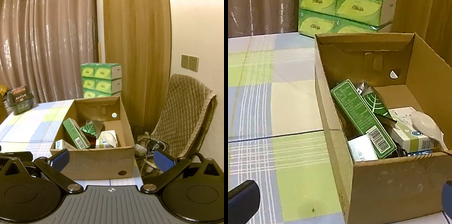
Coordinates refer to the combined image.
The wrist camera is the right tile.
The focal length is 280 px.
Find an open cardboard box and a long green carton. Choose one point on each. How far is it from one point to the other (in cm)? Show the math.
Open cardboard box: pixel (405, 176), depth: about 28.3 cm
Long green carton: pixel (363, 116), depth: about 35.9 cm
Offset across the image: about 7.5 cm
Depth offset = 35.9 - 28.3 = 7.6 cm
Distance = sqrt(offset across the image^2 + depth offset^2) = sqrt(7.5^2 + 7.6^2) = 10.7 cm
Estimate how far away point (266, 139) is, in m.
0.451
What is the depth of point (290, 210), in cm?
35.0
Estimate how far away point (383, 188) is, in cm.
28.8
